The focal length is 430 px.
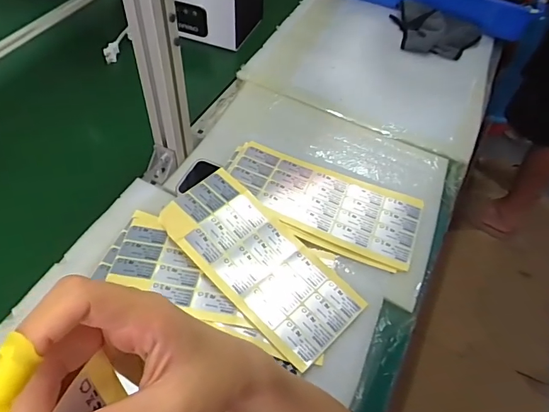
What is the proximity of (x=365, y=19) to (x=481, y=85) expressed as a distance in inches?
11.80

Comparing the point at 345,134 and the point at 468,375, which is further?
the point at 468,375

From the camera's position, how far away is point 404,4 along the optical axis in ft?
3.093

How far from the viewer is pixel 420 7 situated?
36.10 inches

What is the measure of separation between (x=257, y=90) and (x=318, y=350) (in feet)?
1.519

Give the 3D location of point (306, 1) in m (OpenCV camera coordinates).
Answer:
(0.073, -0.461, 0.963)

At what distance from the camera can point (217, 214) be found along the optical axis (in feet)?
1.894

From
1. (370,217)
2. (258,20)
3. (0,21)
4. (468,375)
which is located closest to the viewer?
(370,217)

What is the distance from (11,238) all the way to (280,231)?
372 millimetres

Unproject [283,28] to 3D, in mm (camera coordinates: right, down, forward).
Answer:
(19, -363, 874)

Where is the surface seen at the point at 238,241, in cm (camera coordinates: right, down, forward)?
(-4.7, 4.7, 55.9)

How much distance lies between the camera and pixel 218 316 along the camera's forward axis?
51.0 cm

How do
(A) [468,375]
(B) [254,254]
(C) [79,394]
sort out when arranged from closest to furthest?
1. (C) [79,394]
2. (B) [254,254]
3. (A) [468,375]

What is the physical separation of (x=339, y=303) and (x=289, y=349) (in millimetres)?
86

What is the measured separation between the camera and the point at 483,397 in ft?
4.243

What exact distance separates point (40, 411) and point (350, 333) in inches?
15.89

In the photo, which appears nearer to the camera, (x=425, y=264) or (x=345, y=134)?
(x=425, y=264)

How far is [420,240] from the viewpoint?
59.5cm

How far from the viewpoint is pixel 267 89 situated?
0.758 meters

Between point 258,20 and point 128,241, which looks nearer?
point 128,241

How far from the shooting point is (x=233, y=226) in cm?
56.9

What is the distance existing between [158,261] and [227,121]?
0.936ft

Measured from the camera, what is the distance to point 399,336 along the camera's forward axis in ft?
1.703
